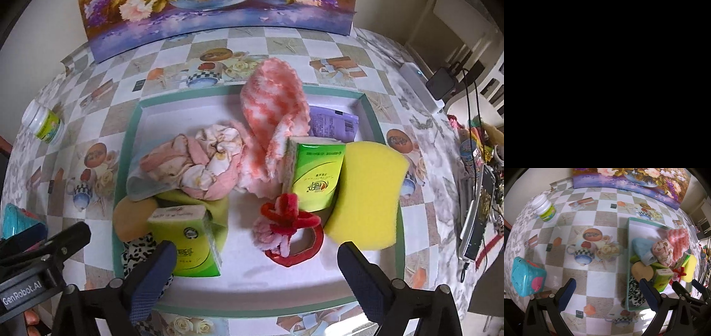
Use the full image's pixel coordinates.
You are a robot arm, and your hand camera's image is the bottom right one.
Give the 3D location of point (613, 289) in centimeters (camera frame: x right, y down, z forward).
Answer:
(1.5, 7.5, 17.3)

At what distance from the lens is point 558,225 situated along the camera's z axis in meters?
0.201

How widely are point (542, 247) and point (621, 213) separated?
0.268m

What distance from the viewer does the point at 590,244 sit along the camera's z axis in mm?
193

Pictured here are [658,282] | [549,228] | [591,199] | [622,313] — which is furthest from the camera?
[591,199]

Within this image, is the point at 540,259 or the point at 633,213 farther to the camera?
the point at 633,213

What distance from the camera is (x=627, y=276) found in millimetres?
180

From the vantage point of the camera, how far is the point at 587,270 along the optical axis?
0.179 meters

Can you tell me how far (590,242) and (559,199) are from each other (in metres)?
0.271

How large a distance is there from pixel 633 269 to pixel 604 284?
74 millimetres

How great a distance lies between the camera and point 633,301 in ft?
0.470

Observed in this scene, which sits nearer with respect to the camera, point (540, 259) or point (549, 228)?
point (540, 259)

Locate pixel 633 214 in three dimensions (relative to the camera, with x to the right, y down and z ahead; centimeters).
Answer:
(8.6, -13.9, 22.4)

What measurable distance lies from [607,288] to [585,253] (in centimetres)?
9.7

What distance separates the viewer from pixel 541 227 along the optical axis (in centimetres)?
19.7

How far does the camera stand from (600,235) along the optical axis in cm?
20.0

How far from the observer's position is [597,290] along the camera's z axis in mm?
170
